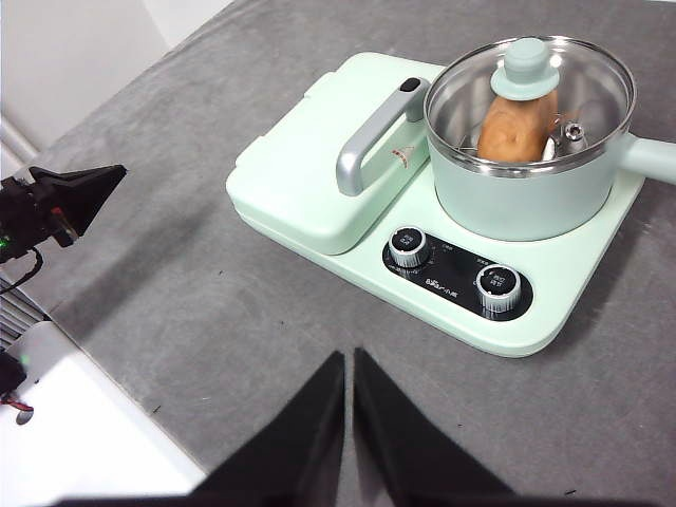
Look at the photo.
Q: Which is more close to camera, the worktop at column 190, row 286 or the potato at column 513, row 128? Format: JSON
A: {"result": "potato"}
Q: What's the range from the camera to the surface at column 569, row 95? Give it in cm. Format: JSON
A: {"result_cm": 39}
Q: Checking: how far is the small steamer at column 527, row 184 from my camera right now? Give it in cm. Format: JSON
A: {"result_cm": 35}
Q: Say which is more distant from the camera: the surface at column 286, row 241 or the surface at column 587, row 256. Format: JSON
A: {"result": "surface at column 286, row 241"}
